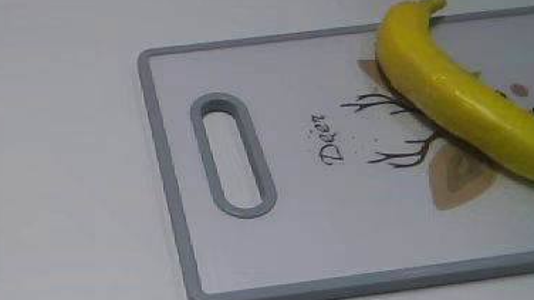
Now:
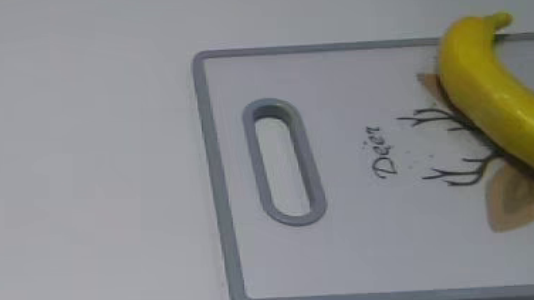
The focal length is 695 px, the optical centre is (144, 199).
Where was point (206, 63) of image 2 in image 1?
[151, 61]
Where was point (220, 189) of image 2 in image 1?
[172, 187]
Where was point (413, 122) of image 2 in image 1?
[357, 108]
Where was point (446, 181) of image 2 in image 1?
[391, 163]
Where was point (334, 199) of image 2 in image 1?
[283, 189]
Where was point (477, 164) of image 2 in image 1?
[420, 145]
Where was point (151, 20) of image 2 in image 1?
[94, 21]
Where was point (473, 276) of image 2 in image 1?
[422, 255]
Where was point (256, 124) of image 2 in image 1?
[204, 119]
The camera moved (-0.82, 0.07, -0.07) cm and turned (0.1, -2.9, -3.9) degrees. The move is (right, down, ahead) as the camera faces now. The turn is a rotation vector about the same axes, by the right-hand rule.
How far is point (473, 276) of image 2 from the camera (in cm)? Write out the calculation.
Same point in image 1: (422, 255)
Lens distortion: small
With the camera's turn undone = (422, 255) rotated by (-0.1, 2.9, 3.9) degrees = (459, 278)
Parallax in x = 459 - 473 = -14 px
Pixels from centre = 459 - 144 = 315 px
Depth = (focal length * move right - pixels from centre * move ahead) / parallax = (695 * (-0.82) - 315 * (-0.07)) / (-14) = (-569.9 - (-22.05)) / (-14) = -547.85 / (-14) = 39.1 cm
